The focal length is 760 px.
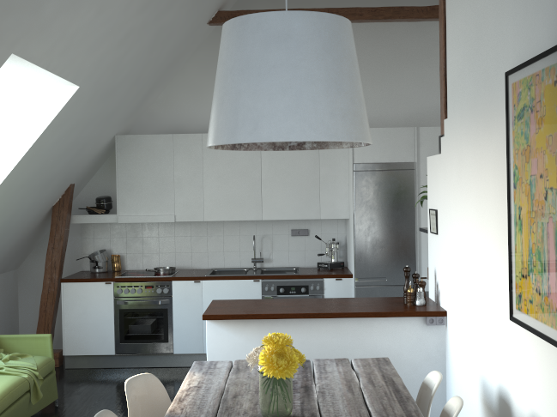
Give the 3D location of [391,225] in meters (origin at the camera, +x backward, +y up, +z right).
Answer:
(-7.51, -0.17, 1.12)

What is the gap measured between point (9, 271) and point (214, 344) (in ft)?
12.2

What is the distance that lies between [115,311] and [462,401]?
4842 millimetres

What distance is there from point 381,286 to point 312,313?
95.5 inches

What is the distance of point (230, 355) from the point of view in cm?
530

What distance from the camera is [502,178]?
3.82 metres

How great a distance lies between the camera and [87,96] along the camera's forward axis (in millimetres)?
6142

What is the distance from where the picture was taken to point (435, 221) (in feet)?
18.1

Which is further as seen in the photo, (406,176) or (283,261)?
(283,261)

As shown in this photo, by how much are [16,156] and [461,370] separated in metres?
3.62

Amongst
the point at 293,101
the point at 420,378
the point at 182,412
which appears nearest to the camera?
the point at 293,101

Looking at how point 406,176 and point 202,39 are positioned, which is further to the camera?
point 202,39

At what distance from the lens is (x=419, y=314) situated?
206 inches

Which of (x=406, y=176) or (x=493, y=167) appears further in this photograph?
(x=406, y=176)

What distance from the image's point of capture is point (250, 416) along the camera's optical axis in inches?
131

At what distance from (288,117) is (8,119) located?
3652 millimetres

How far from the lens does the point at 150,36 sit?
21.2 feet

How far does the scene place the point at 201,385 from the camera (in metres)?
3.86

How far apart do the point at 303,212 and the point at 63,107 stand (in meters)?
2.88

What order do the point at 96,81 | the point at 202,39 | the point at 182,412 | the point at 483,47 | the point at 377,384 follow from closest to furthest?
the point at 182,412 → the point at 377,384 → the point at 483,47 → the point at 96,81 → the point at 202,39

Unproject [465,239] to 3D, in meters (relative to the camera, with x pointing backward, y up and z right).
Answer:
(-4.64, -0.19, 1.14)

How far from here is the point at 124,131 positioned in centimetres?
810

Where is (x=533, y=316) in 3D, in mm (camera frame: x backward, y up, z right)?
(-3301, -466, 1103)
